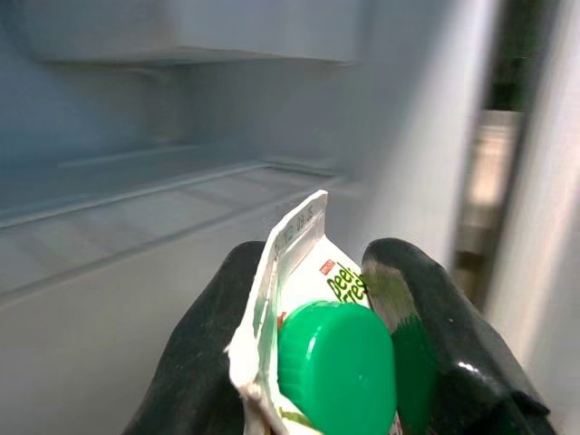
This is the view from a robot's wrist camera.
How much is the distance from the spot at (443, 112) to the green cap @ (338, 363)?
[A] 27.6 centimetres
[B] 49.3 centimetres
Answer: [A]
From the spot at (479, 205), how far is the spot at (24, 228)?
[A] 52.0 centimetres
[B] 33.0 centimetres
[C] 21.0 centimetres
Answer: [B]
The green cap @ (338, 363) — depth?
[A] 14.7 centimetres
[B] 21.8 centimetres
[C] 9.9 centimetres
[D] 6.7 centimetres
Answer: [D]
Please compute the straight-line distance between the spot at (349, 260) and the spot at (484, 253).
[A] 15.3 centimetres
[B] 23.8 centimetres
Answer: [B]
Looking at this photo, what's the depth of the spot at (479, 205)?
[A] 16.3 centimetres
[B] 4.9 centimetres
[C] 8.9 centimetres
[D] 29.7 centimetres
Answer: [D]
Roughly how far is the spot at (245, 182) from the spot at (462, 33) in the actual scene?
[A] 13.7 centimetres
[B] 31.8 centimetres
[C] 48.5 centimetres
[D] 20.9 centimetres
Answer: [D]
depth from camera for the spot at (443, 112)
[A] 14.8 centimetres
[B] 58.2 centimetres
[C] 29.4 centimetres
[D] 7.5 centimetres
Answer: [C]
